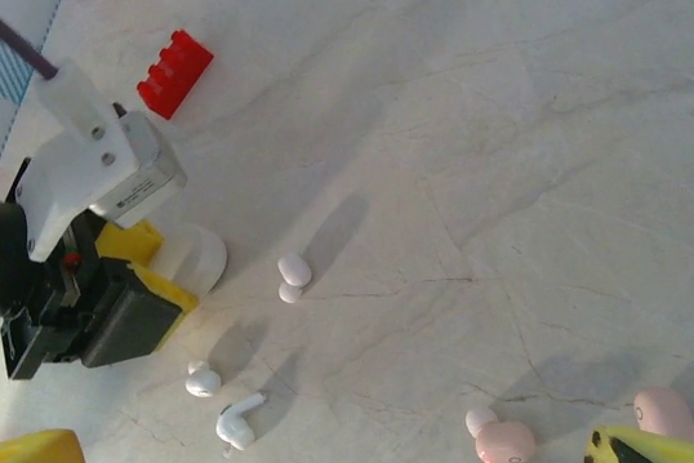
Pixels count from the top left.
Prompt: To reach the pink earbud seen at (501, 441), which way would the small white earbud seen at (294, 275) need to slide across the image, right or left?
Response: Right.

Prompt: Which way, right or left, must a person slide the white stemmed earbud seen at (237, 419) in this image to put it in line with the gripper?
Response: Right.

Prompt: When the small white earbud seen at (294, 275) is the comparison point, does the pink earbud seen at (501, 441) sit closer to the camera or farther from it?
Response: Closer.

Prompt: Considering only the image, should the red brick seen at (176, 72) be slid left or right to align with the gripper?
Response: Right.

Prompt: Answer farther or closer: relative to the camera, which way must the red brick seen at (176, 72) move to reach the pink earbud seen at (501, 441)?
Response: Closer.

